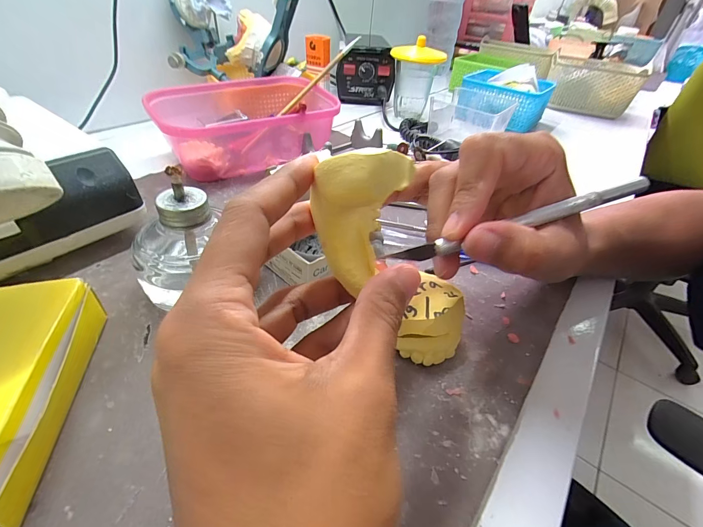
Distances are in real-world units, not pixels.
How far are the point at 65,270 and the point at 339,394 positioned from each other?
0.829 feet

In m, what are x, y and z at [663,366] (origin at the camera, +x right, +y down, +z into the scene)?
(1.064, 0.352, 1.128)

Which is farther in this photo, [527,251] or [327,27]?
[327,27]

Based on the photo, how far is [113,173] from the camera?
0.238 metres

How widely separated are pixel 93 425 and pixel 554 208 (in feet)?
0.820

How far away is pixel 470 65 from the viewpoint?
69.4 cm

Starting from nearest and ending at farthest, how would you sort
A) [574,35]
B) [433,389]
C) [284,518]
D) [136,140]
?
[284,518], [433,389], [136,140], [574,35]

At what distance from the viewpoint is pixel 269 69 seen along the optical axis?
1.471 ft

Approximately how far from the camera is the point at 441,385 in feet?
0.634

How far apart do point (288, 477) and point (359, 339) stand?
0.148ft

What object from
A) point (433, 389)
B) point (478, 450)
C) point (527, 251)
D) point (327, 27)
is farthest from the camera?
point (327, 27)

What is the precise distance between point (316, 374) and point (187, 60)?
482 mm

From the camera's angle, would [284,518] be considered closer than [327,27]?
Yes

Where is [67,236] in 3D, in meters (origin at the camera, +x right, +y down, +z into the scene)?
(-0.195, -0.019, 0.227)

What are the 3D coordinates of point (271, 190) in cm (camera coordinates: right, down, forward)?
(-2.8, -2.5, 11.4)

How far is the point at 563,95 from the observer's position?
645mm

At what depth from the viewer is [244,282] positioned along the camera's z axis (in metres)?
0.099

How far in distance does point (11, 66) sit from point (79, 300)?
0.442 meters

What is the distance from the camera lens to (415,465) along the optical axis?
160 mm

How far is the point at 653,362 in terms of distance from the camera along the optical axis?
1138 mm

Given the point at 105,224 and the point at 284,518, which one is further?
the point at 105,224

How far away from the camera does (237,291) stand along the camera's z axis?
9.6 cm

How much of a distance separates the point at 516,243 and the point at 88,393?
22.6 cm
